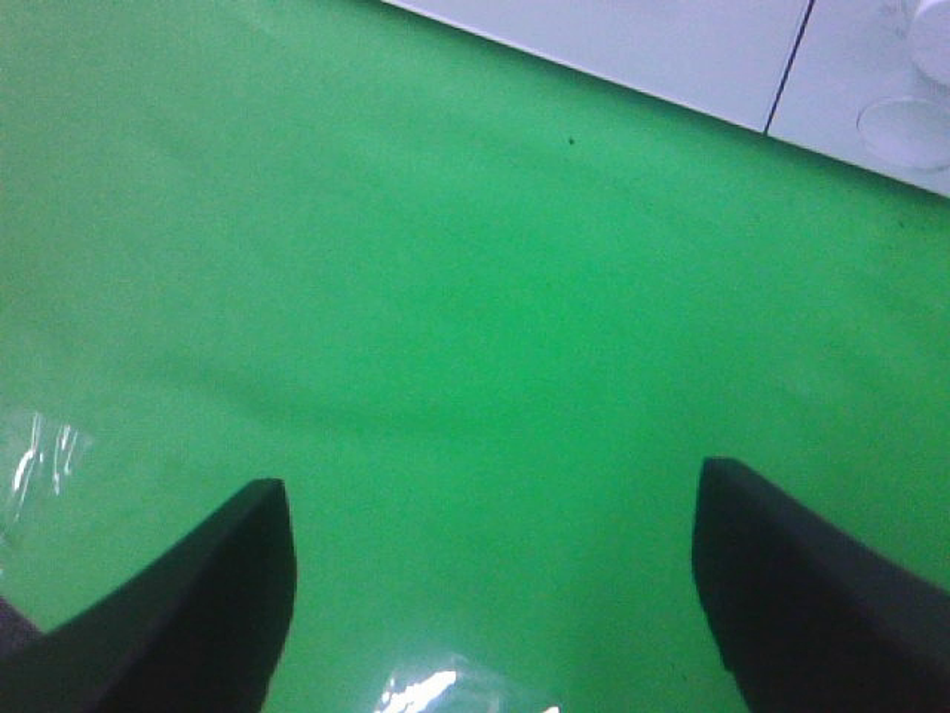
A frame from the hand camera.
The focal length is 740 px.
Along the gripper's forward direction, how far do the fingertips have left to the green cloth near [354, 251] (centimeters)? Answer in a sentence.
The approach-axis offset between the TCP and the green cloth near [354, 251] is 20.1 centimeters.

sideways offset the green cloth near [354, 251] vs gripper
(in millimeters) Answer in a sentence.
To line the gripper up with the green cloth near [354, 251], it needs to move 47 millimeters left.

